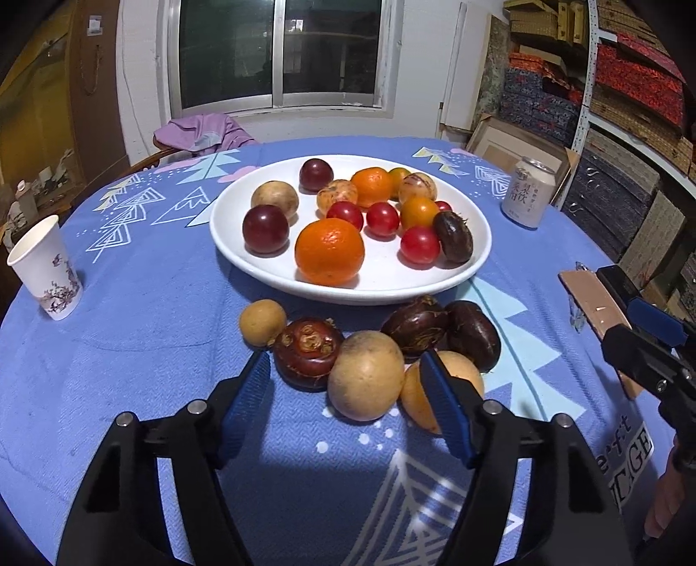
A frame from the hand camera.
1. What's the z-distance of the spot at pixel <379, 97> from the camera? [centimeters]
Approx. 117.3 centimeters
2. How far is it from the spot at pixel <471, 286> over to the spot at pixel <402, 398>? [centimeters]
Approx. 12.8 centimeters
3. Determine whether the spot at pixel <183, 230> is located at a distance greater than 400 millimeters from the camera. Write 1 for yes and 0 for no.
0
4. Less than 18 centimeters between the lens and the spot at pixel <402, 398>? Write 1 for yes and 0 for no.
1
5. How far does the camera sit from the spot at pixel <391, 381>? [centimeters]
Approx. 11.5 centimeters
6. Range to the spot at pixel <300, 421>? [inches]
Approx. 5.0 inches
